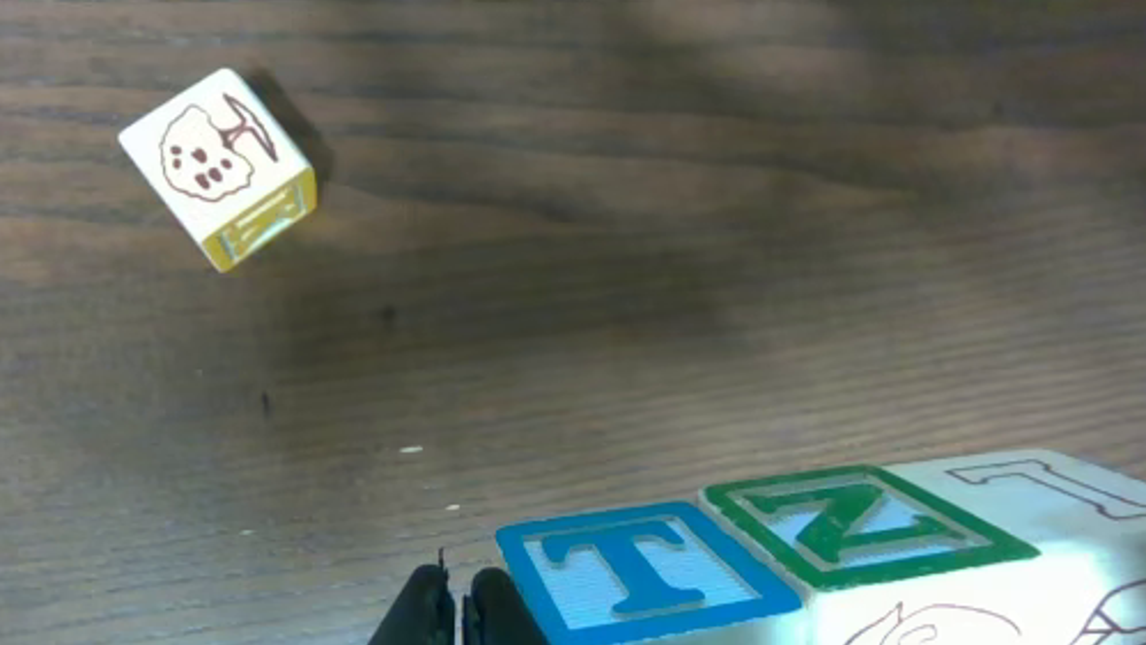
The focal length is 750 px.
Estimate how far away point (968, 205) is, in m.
0.224
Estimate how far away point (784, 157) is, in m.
0.218
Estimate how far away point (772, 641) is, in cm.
7.9
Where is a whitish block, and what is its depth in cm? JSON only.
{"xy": [217, 157], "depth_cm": 16.3}
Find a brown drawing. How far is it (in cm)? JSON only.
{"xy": [1140, 618], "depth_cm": 9.0}
